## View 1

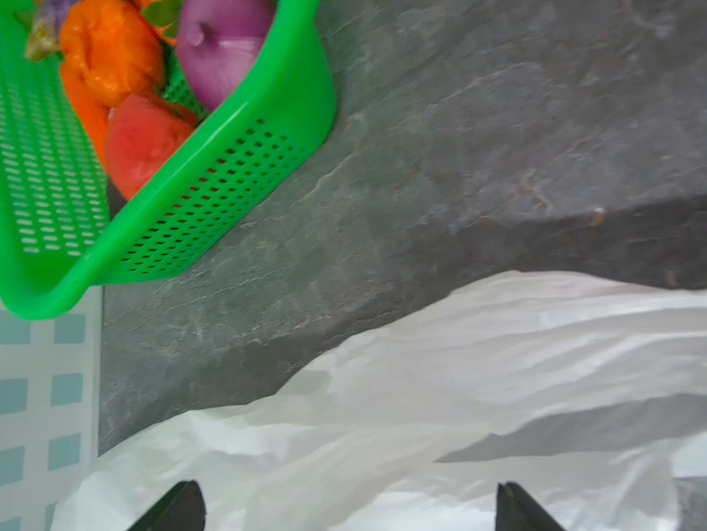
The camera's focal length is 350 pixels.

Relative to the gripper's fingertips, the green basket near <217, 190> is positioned seven centimetres left, five centimetres up and fifteen centimetres forward.
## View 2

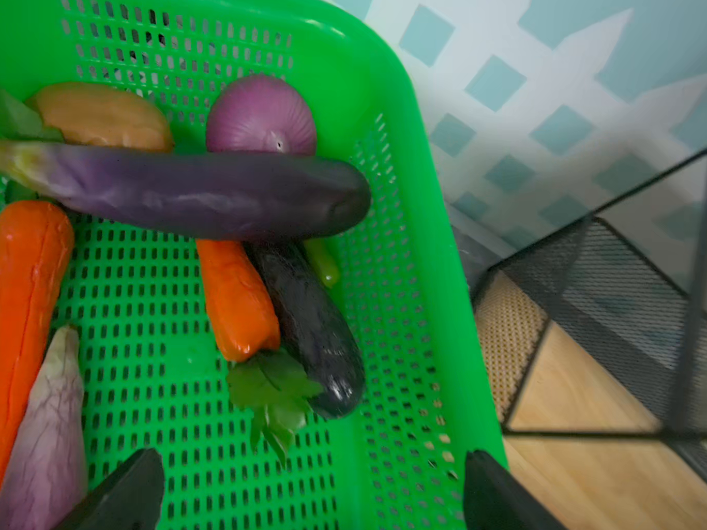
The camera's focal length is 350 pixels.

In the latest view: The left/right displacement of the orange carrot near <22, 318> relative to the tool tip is fourteen centimetres left.
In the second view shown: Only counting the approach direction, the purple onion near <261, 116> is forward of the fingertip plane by seventeen centimetres.
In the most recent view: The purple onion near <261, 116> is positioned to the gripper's left.
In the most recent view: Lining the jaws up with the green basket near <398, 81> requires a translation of six centimetres right and nine centimetres up.
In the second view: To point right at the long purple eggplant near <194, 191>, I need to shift six centimetres left and four centimetres up.
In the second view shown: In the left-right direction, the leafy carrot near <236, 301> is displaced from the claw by four centimetres left.
